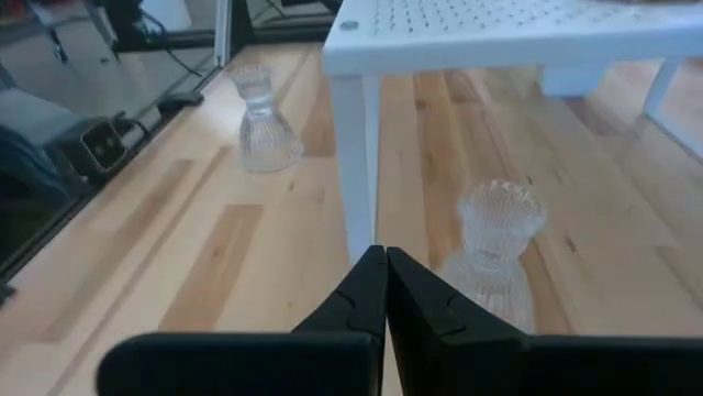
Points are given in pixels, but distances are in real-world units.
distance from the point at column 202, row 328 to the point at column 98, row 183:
22.6 centimeters
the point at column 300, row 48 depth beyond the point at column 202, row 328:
42.0 centimeters
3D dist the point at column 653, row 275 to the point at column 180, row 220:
34.9 centimeters
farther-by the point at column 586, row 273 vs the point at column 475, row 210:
7.4 centimeters
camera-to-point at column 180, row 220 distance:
30.2 centimeters
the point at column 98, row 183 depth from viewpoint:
35.1 centimeters
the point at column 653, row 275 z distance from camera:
22.9 centimeters
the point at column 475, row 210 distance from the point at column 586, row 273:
13.1 centimeters
